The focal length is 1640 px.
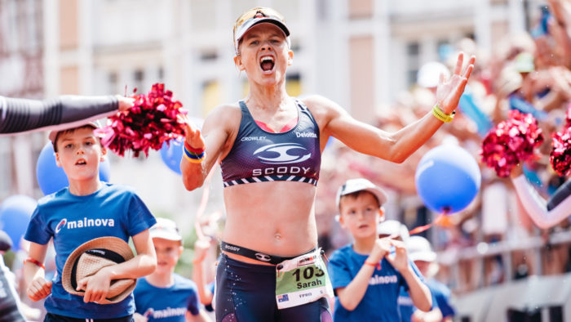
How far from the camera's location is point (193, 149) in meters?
7.47

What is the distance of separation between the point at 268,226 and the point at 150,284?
12.3 feet

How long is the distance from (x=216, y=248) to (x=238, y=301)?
13145 mm

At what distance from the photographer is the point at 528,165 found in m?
14.1

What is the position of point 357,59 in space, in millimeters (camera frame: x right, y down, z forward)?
(1783, -2508, 40562)

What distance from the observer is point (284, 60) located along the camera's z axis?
8.22m

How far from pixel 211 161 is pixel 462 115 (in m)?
9.73

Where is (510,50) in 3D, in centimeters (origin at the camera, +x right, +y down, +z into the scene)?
(247, -121, 1802)

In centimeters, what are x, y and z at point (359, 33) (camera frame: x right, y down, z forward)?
(183, -316, 4062)

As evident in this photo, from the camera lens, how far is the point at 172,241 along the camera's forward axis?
11758 millimetres

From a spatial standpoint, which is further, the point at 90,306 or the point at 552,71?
the point at 552,71

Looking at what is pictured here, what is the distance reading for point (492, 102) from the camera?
1661cm

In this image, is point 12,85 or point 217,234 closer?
point 217,234

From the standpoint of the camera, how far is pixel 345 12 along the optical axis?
40937mm

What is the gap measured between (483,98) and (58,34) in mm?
34089

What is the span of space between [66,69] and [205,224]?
37.6 m

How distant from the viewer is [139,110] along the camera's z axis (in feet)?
25.5

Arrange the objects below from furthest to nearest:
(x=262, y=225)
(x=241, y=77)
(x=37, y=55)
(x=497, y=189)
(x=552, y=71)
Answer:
1. (x=37, y=55)
2. (x=241, y=77)
3. (x=497, y=189)
4. (x=552, y=71)
5. (x=262, y=225)

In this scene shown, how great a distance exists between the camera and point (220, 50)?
43.3 m

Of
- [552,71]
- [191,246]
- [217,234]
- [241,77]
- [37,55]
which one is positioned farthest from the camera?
[37,55]

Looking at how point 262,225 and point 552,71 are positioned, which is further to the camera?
point 552,71

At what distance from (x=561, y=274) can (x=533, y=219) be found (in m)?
6.02

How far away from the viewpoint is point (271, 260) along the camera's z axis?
7.80 meters
